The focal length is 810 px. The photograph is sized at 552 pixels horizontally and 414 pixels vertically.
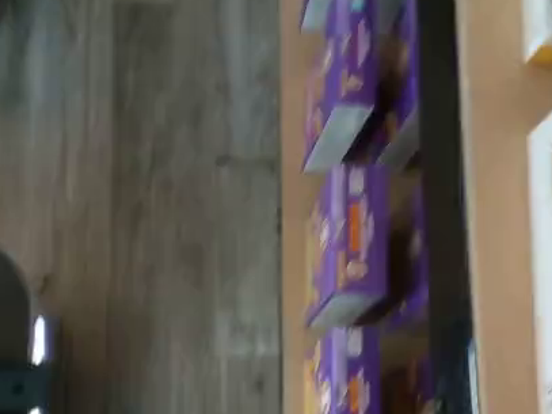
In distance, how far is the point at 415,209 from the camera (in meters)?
0.89

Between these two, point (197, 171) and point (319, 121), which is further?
point (197, 171)

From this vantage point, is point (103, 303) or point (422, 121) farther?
point (103, 303)

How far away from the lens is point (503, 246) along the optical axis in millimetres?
364

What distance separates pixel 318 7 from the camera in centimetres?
105.8

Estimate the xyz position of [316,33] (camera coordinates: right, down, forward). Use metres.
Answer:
(0.055, -0.234, 1.132)

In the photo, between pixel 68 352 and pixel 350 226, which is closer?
pixel 350 226

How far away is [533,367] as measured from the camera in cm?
34.8

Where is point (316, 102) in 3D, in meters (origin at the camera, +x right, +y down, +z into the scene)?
(0.049, -0.124, 0.988)

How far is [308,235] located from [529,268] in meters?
0.64

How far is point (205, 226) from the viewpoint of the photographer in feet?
3.63

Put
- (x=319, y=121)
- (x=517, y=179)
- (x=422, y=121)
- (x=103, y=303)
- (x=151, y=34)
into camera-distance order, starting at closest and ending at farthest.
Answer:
(x=517, y=179), (x=422, y=121), (x=319, y=121), (x=103, y=303), (x=151, y=34)

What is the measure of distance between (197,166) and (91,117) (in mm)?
160

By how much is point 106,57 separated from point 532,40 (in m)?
0.87

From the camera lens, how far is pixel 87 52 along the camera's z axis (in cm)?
116.8

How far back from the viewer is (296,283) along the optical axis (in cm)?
102.6

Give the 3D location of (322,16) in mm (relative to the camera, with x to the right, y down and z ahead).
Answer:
(60, -245, 1084)

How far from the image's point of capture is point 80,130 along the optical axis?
1129mm

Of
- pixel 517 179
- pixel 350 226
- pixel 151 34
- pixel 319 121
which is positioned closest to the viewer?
pixel 517 179

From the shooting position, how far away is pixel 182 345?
3.444 ft

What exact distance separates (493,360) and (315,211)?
2.016 feet

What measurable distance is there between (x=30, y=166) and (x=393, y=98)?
49.0cm

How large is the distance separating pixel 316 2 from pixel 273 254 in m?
0.33
